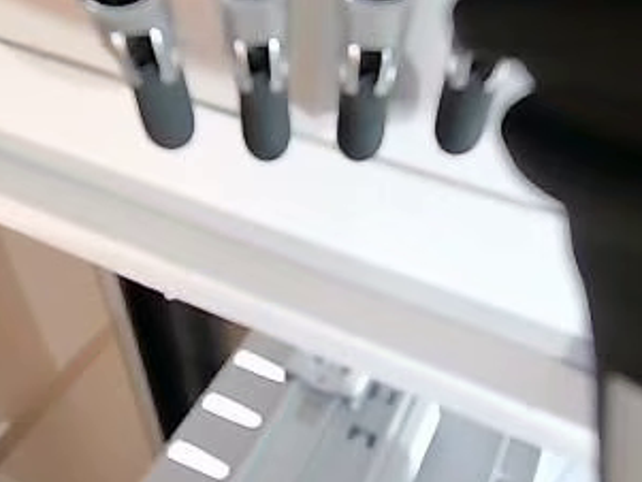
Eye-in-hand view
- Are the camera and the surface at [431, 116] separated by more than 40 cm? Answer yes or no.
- no
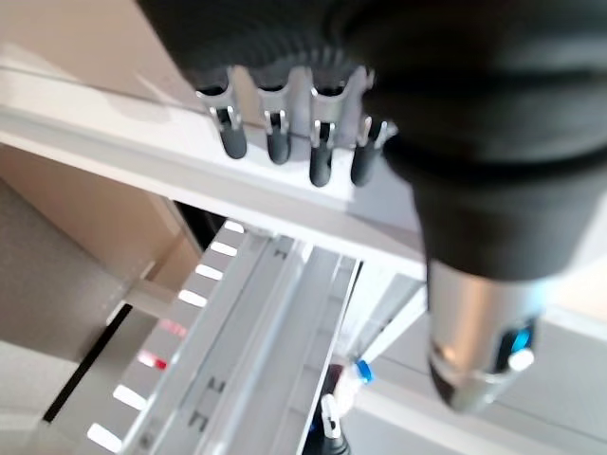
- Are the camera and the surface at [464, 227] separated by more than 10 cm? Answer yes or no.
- no
